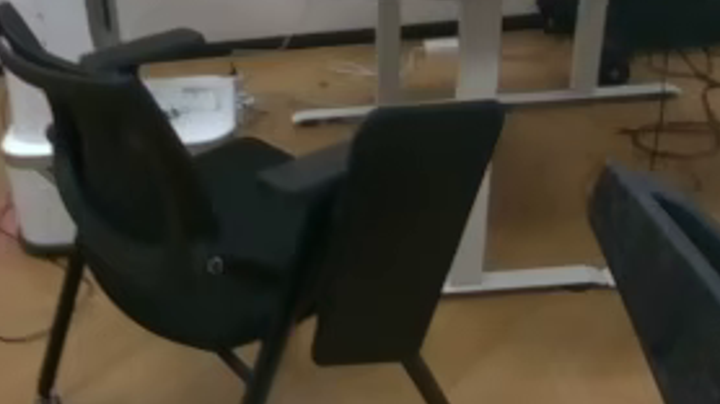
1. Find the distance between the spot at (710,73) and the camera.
Approximately 114.5 inches.
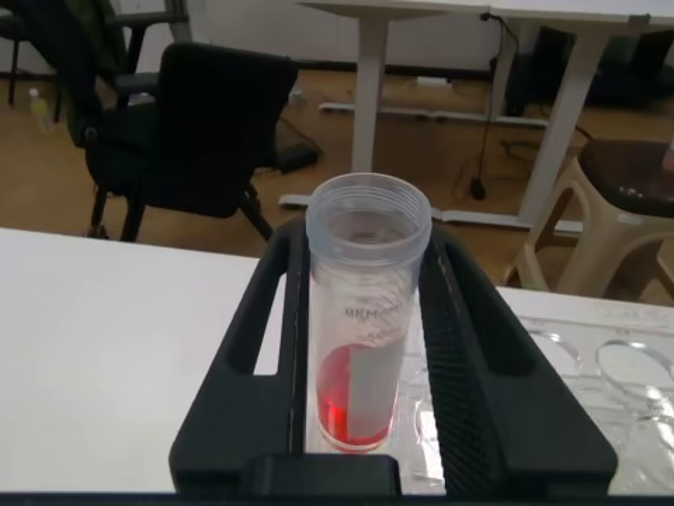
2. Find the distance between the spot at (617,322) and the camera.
Approximately 11.5 inches.
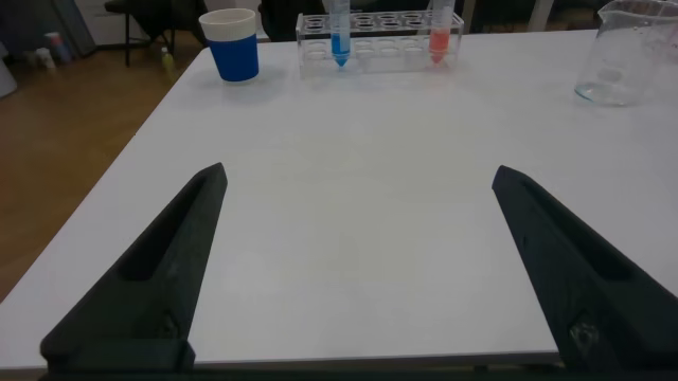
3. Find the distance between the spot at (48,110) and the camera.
Approximately 79.8 inches.
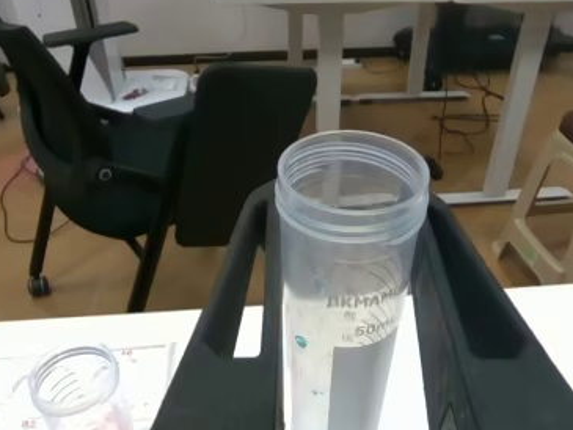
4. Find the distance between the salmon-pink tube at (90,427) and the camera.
Approximately 7.3 inches.
